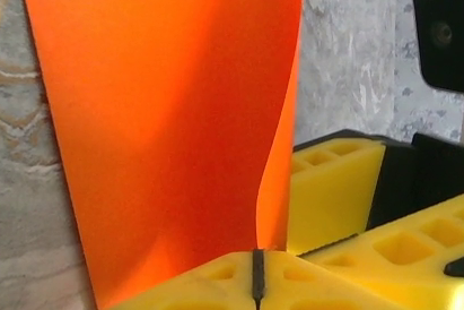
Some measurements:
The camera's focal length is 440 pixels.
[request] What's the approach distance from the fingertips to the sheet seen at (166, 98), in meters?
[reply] around 0.023 meters
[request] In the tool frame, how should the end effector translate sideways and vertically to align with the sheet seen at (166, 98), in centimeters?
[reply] left: 2.1 centimeters, up: 3.1 centimeters
